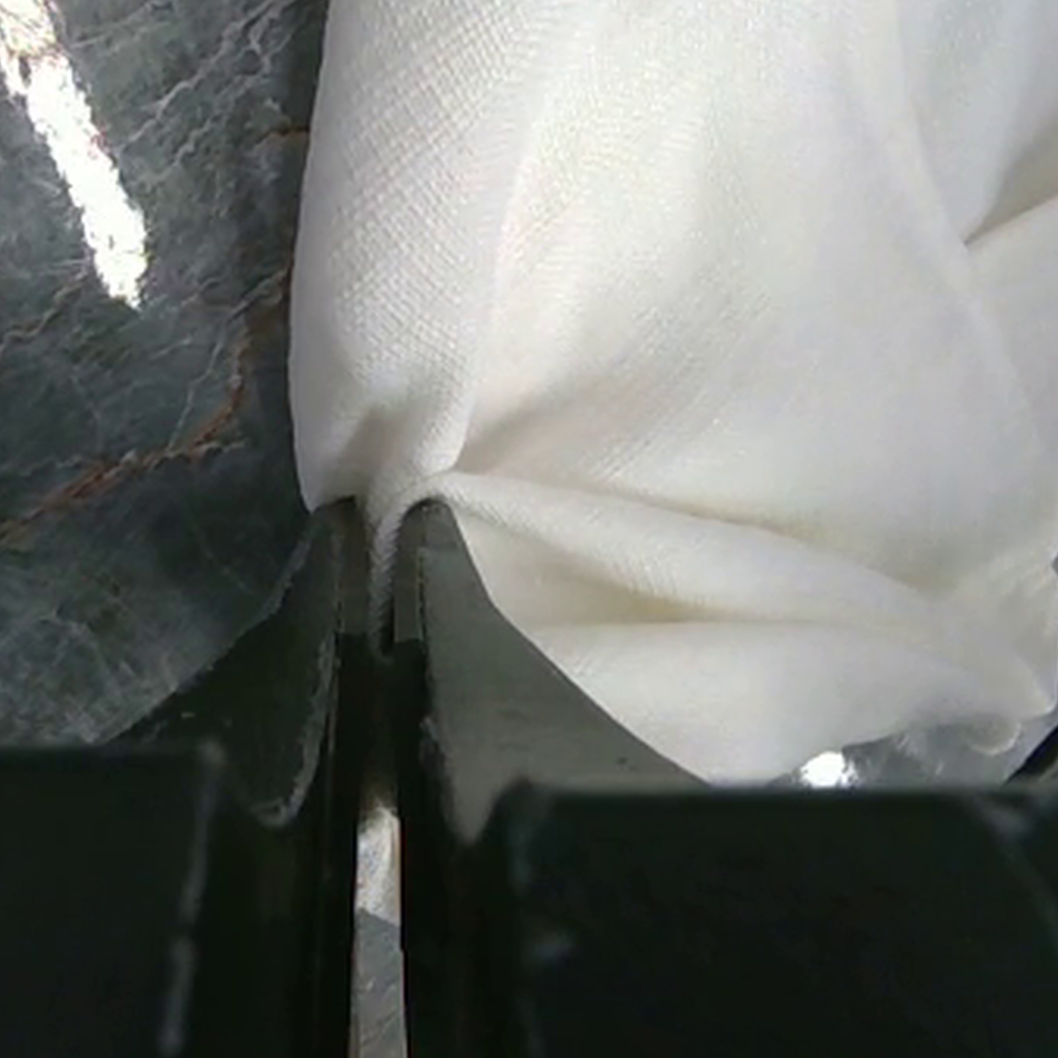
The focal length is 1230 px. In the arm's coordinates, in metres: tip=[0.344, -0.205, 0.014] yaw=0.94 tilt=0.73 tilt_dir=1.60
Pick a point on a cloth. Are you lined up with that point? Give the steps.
Cloth: pixel (852, 26)
Where the gripper would land if it went straight down: (356, 506)
Gap right in the picture ≈ 0.078 m
Gap up in the picture ≈ 0.051 m
Picture right, in the arm's axes = (cos(yaw), sin(yaw)) = (cos(0.94), sin(0.94)) = (0.590, 0.808)
Picture up, in the arm's axes = (-sin(yaw), cos(yaw)) = (-0.808, 0.590)
Move = gap right * picture right + gap up * picture up = 0.078 * (0.590, 0.808) + 0.051 * (-0.808, 0.590) = (0.005, 0.093) m
New position = tip + move = (0.344, -0.205) + (0.005, 0.093) = (0.349, -0.112) m
Distance to move = sqrt(0.005^2 + 0.093^2) = 0.093 m
Lined up (within 0.02 m)? 0.093 >= 0.02, so no
